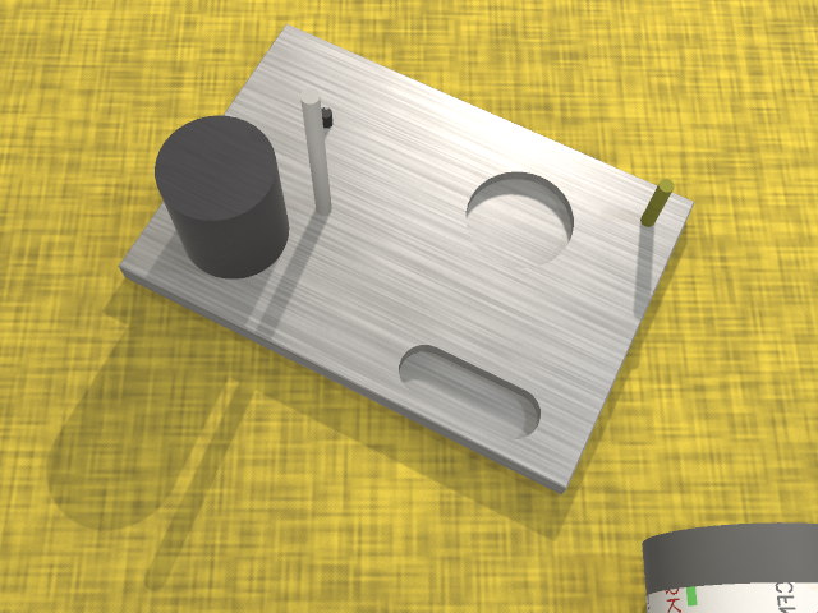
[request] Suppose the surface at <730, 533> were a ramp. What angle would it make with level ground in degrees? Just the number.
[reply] 29
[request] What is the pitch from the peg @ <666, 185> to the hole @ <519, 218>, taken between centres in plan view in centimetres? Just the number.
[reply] 4.5
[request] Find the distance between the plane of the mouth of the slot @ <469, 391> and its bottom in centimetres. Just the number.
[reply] 0.7
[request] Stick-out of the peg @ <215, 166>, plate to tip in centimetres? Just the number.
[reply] 4.3
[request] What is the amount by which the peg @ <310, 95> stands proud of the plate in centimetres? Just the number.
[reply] 6.7
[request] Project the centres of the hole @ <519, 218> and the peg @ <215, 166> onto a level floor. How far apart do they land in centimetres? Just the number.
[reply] 9.8
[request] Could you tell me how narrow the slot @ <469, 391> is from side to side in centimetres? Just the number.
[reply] 1.7
